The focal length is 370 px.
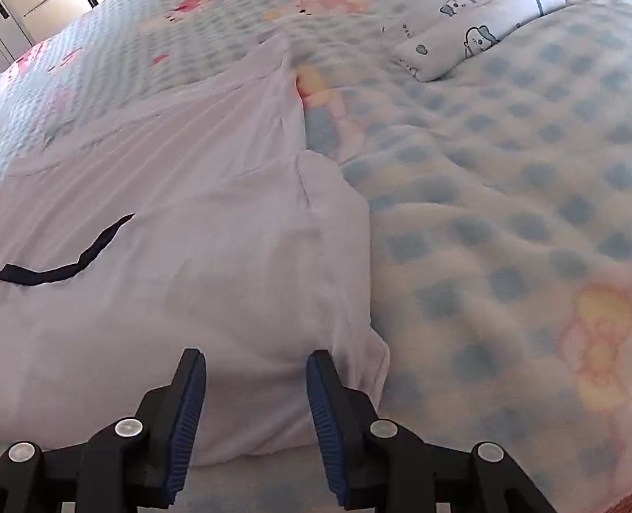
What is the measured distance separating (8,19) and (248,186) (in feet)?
9.724

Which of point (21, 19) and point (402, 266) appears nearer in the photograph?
point (402, 266)

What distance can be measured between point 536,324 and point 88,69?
76.0 centimetres

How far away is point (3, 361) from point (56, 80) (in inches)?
28.81

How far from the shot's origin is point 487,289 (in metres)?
0.131

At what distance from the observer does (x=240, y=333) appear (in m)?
0.126

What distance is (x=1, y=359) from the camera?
13.8 cm

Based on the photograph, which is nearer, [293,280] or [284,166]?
[293,280]

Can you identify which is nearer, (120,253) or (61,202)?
(120,253)

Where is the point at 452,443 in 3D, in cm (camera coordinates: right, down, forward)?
(5.1, 6.4, 11.0)

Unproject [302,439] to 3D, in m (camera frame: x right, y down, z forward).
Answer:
(-0.003, 0.068, 0.124)

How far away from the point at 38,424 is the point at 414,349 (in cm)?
16.8

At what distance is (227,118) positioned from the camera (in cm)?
27.0

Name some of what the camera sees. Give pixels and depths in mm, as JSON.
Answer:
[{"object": "bed", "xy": [521, 189], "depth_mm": 156}, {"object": "white garment", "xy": [160, 260], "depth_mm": 153}]

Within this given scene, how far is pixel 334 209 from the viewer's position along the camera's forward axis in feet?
0.493

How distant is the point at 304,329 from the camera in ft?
0.407

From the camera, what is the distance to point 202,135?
0.862ft

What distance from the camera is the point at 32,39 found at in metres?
1.659
